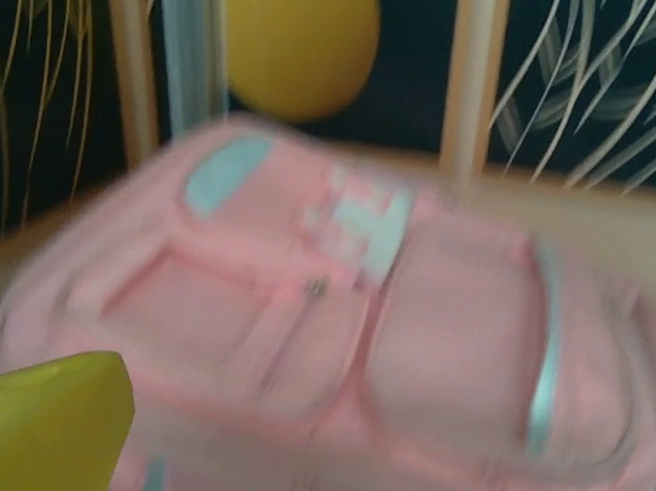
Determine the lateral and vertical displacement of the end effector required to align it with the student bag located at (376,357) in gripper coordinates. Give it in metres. left 0.015 m and down 0.148 m
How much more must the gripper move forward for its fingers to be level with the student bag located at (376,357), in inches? 6.2 in
